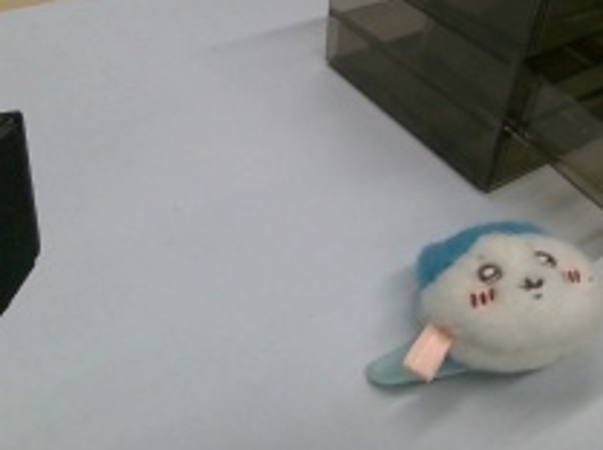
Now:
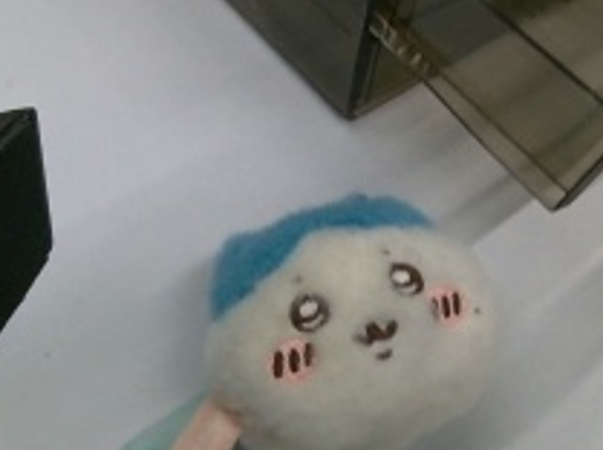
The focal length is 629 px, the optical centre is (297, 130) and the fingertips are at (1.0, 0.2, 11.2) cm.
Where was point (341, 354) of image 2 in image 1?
[511, 294]
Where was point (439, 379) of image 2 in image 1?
[571, 312]
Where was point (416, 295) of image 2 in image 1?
[553, 268]
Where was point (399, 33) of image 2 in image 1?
[524, 131]
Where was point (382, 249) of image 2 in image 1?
[529, 243]
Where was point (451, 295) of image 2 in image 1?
[574, 271]
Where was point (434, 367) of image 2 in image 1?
[567, 304]
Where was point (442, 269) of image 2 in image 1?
[567, 257]
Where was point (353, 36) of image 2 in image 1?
[493, 133]
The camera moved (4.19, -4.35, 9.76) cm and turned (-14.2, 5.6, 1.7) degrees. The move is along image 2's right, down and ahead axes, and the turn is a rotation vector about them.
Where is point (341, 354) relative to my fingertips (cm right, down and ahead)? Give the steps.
Same point in image 1: (511, 294)
Lens distortion: small
With the camera's turn undone = (511, 294) rotated by (14.2, -5.6, -1.7) degrees = (441, 127)
Disparity in y = 127 - 354 = -227 px
Pixels from centre = 127 - 130 = -3 px
Depth = (focal length * move down - pixels from centre * move ahead) / disparity = (629 * (-4.35) - (-3) * 9.76) / (-227) = (-2736.15 - (-29.28)) / (-227) = -2706.87 / (-227) = 11.9 cm
Right of the camera = (x - centre x) * depth / focal length = (341 - 297) * 11.9 / 629 = 0.8 cm
Down from the camera = (y - centre y) * depth / focal length = (354 - 130) * 11.9 / 629 = 4.2 cm
Offset = (right, down, depth) - fingertips = (0.8, 4.2, 11.9) - (1.0, 0.2, 11.2) = (-0.2, 4.0, 0.7) cm
Would the fingertips close on that exact spot? no
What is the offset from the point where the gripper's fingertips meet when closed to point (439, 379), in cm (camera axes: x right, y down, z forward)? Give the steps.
Same point in image 1: (571, 312)
Lens distortion: small
With the camera's turn undone = (571, 312) rotated by (14.2, -5.6, -1.7) degrees = (495, 141)
Disparity in y = 141 - 379 = -238 px
Pixels from centre = 141 - 130 = 11 px
Depth = (focal length * move down - pixels from centre * move ahead) / disparity = (629 * (-4.35) - 11 * 9.76) / (-238) = (-2736.15 - 107.36) / (-238) = -2843.51 / (-238) = 11.9 cm
Right of the camera = (x - centre x) * depth / focal length = (439 - 297) * 11.9 / 629 = 2.7 cm
Down from the camera = (y - centre y) * depth / focal length = (379 - 130) * 11.9 / 629 = 4.7 cm
Offset = (right, down, depth) - fingertips = (2.7, 4.7, 11.9) - (1.0, 0.2, 11.2) = (1.7, 4.5, 0.7) cm
Would the fingertips close on that exact spot? no
